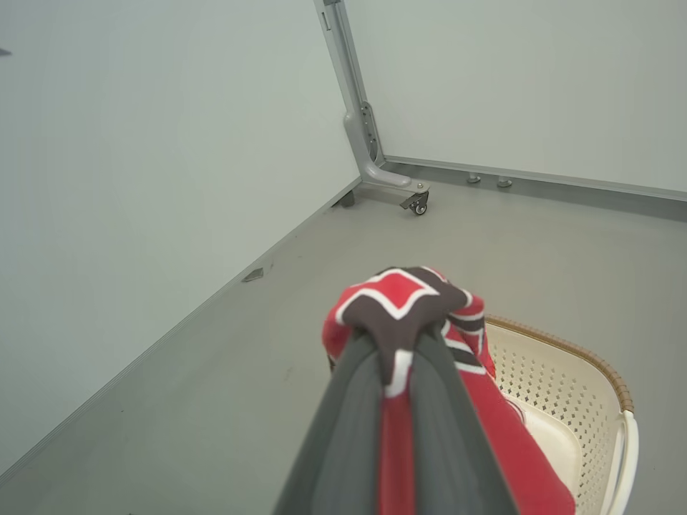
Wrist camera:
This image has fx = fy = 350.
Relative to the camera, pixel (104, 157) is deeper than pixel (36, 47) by 0.09 meters.
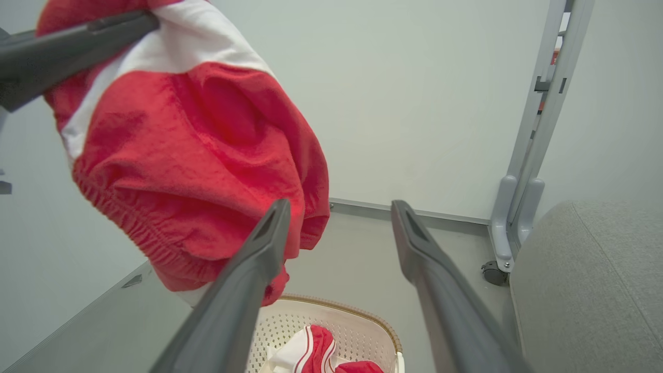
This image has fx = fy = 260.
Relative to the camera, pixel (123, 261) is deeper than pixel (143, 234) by 0.52 meters.
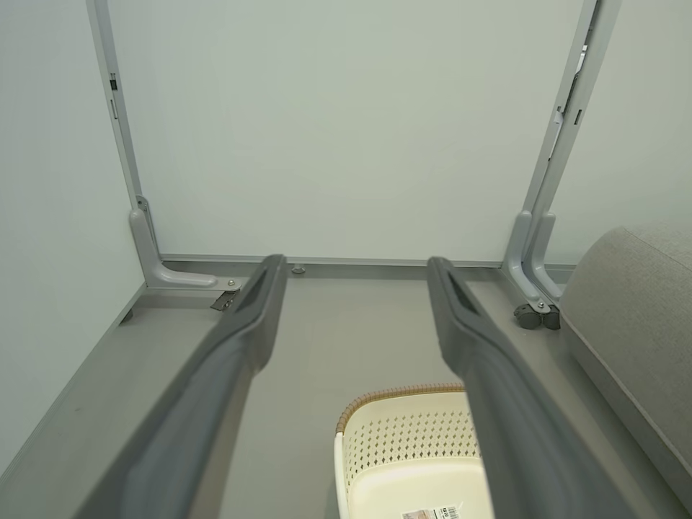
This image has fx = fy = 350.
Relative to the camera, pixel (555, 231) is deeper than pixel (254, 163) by 0.15 meters.
